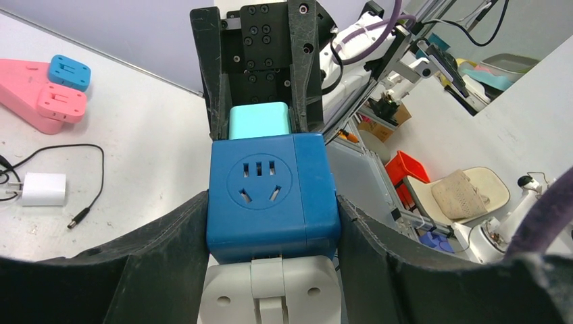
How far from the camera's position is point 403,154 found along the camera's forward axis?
2549 mm

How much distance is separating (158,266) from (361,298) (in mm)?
64

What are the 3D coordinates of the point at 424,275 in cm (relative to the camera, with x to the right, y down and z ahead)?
(2.5, 2.0, 5.2)

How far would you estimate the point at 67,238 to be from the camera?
367 millimetres

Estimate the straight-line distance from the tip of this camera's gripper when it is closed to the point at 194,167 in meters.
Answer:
0.45

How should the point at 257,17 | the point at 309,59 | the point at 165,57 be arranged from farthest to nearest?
1. the point at 165,57
2. the point at 257,17
3. the point at 309,59

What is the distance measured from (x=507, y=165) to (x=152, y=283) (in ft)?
8.38

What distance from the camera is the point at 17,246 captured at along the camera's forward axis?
0.33 metres

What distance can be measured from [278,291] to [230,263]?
0.03 meters

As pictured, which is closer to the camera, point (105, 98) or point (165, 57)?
point (105, 98)

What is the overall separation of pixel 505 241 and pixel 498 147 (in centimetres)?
159.5

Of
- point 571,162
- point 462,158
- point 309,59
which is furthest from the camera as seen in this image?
point 462,158

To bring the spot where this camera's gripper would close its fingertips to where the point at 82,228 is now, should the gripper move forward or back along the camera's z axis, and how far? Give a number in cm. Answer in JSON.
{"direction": "forward", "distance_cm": 23.5}

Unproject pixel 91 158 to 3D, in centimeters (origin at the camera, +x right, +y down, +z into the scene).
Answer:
(-30.7, -1.2, 46.1)

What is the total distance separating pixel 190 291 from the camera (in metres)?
0.11

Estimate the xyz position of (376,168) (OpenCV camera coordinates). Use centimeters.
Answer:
(32.0, 1.0, 101.9)

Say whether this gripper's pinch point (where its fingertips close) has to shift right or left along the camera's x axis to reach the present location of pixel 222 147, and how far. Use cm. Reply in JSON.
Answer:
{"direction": "left", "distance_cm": 2.6}

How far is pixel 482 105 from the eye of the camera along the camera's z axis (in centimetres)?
235.5

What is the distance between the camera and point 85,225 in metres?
0.39

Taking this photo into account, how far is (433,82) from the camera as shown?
279.3 centimetres

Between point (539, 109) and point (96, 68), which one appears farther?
point (539, 109)

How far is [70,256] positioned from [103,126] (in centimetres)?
24.6

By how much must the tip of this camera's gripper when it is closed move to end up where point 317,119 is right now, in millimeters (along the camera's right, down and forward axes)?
(33, -56, 98)

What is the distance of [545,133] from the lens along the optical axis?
192.9 cm

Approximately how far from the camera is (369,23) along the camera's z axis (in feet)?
1.52

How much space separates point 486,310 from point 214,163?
0.397 ft

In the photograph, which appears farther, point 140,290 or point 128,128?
point 128,128
